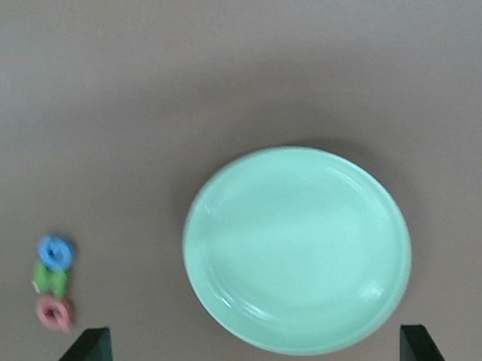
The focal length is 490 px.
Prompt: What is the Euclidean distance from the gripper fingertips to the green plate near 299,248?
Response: 29.2 centimeters.

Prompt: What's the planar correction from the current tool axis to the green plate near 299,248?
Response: 2.4 centimeters right / 5.9 centimeters down.

